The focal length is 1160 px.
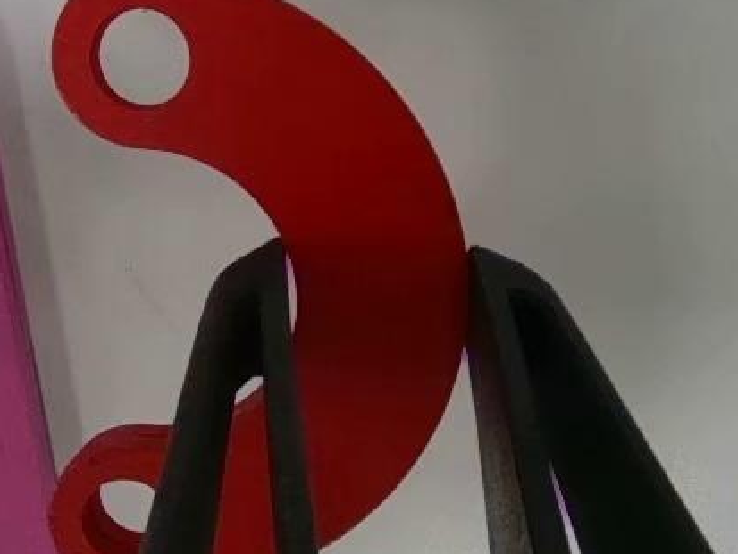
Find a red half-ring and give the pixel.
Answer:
(311, 222)

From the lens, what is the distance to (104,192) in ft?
0.549

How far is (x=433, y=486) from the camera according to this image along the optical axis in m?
0.176

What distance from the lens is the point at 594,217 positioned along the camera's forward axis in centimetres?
17.0

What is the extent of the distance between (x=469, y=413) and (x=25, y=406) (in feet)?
0.216

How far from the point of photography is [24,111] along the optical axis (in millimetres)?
165

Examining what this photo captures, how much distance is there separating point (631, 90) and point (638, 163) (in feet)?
0.034

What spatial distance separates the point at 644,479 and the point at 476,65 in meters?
0.085

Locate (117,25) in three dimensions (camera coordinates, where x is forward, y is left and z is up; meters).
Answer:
(0.160, 0.035, 0.035)

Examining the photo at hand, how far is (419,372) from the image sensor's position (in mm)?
130

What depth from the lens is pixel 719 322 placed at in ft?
0.569

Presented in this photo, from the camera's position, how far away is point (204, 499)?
9.5 centimetres

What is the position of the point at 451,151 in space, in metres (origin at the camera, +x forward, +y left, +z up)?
(0.168, -0.011, 0.018)

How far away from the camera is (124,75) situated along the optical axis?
16.1cm

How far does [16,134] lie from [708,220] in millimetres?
101
